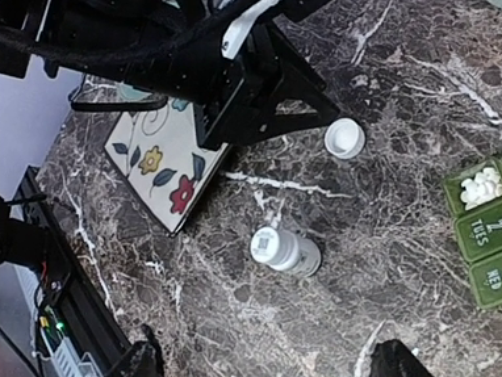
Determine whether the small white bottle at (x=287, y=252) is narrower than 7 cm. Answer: yes
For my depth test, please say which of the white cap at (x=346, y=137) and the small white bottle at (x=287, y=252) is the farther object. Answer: white cap
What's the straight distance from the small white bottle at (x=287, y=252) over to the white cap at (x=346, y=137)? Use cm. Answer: 10.4
